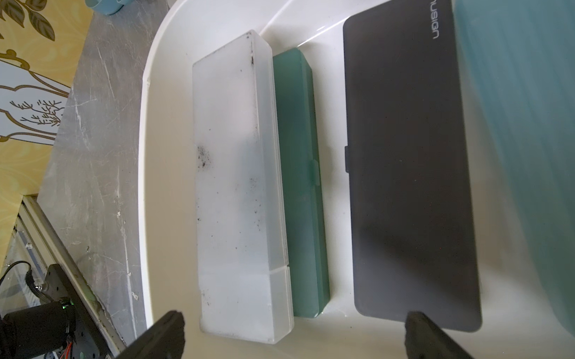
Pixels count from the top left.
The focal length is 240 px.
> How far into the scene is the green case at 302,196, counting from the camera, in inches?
~7.2 in
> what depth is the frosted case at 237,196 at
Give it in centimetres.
~17.8 cm
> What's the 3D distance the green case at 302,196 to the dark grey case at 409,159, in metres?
~0.077 m
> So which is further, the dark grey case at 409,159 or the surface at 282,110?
The surface at 282,110
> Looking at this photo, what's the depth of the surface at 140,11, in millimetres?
~375 mm
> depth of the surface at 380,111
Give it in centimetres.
~16.2 cm
